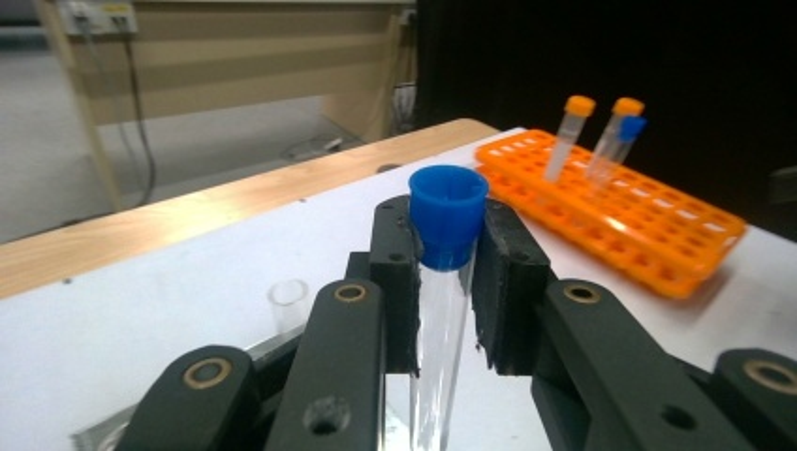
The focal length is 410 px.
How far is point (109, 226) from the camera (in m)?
0.38
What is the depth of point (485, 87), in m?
1.39
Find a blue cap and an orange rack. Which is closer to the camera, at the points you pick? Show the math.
Blue cap: pixel (446, 186), depth: about 10.4 cm
Orange rack: pixel (666, 237), depth: about 34.3 cm
Comparison: 10.4 < 34.3
Answer: blue cap
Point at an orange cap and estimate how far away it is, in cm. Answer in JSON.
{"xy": [579, 108], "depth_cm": 35.5}
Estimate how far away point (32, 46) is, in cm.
299.0
